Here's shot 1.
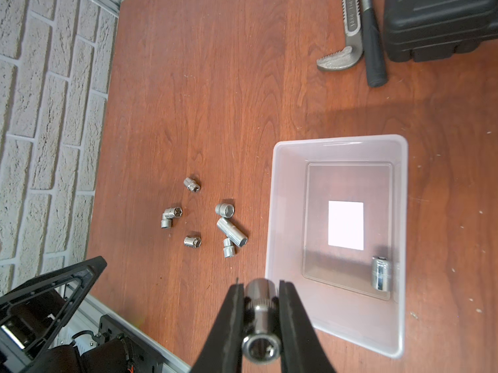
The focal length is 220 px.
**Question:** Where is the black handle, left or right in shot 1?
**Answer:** right

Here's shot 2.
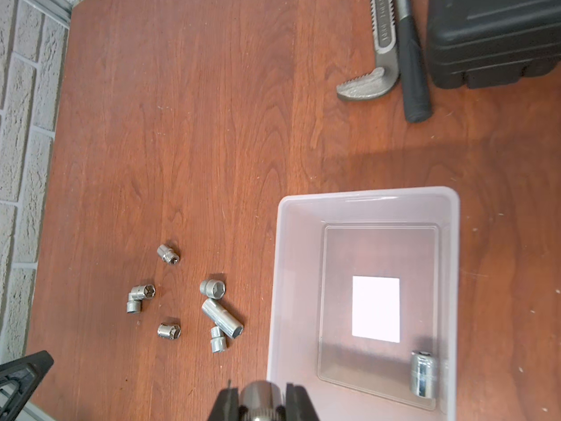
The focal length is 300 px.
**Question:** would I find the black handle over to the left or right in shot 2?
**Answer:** right

